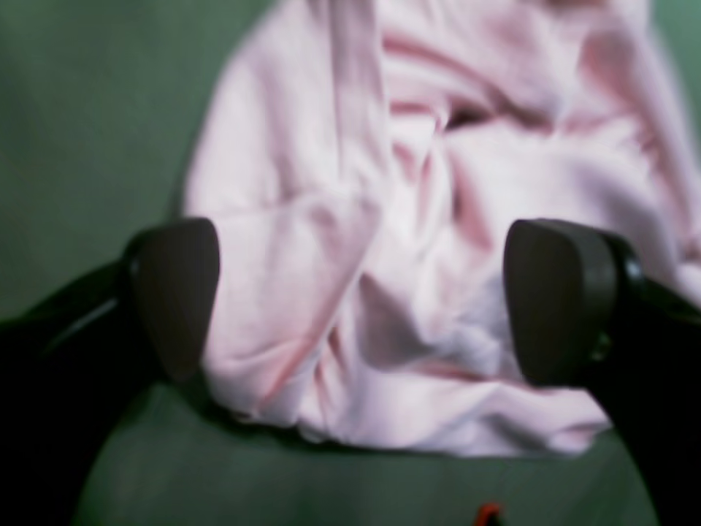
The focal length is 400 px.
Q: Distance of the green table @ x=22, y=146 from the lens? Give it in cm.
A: It's about 14.1 centimetres away.
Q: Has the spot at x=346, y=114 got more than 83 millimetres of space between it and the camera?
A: Yep
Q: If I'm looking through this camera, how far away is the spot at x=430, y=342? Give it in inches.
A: The spot at x=430, y=342 sits about 7.5 inches away.
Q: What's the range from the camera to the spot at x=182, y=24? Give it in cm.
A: Its depth is about 15.7 centimetres.
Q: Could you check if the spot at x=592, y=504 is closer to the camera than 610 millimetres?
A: Yep
